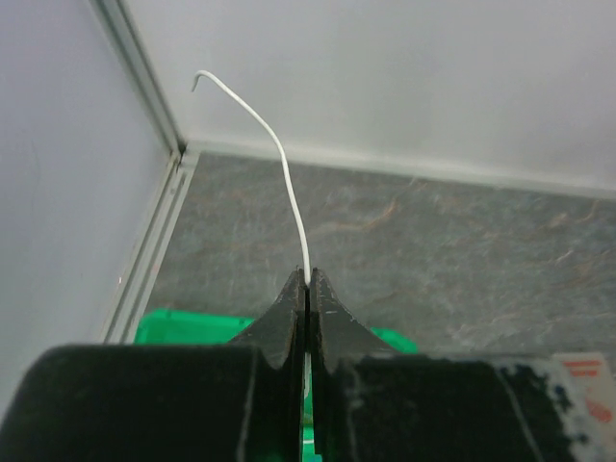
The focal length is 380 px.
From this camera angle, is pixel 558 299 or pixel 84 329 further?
pixel 558 299

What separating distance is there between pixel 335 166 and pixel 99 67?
14.49 inches

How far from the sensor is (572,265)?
564 mm

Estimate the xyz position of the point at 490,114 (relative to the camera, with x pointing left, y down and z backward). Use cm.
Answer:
(-25.8, -17.2, -54.7)

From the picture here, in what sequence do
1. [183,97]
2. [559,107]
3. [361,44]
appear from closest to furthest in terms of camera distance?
[361,44] < [559,107] < [183,97]

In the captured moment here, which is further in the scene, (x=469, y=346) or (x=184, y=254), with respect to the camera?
(x=184, y=254)

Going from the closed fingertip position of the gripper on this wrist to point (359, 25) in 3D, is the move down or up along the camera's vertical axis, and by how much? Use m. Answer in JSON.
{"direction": "up", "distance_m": 0.273}

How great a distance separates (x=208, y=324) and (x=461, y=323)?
33.8 centimetres

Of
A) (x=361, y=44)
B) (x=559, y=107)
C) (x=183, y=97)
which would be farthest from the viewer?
(x=183, y=97)

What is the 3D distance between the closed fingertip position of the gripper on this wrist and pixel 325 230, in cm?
44.1

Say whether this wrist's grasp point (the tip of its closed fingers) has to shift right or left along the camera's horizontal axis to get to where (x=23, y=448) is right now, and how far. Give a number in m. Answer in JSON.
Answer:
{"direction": "left", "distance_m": 0.020}

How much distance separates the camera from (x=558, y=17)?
42.1cm

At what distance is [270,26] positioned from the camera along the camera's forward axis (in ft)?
1.566

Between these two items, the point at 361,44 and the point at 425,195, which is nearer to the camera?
the point at 361,44

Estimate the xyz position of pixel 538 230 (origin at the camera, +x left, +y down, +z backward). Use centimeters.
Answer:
(-35.5, -0.2, -59.2)

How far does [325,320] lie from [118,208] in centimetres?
54.3

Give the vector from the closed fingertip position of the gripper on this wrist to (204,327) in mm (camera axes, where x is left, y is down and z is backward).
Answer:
(129, 96, -304)

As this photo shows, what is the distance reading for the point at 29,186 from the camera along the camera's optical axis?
39.1cm

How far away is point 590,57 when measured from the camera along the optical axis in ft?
1.494

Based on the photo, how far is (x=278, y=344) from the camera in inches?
3.13

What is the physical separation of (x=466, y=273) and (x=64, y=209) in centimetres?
54.0

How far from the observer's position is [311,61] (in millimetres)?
512

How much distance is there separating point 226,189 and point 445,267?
0.367 m

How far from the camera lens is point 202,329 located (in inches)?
18.22

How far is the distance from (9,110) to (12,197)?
8.5 centimetres

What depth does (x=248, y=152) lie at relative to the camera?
66.1 cm

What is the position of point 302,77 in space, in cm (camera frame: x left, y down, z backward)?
(1.6, -22.0, -53.7)
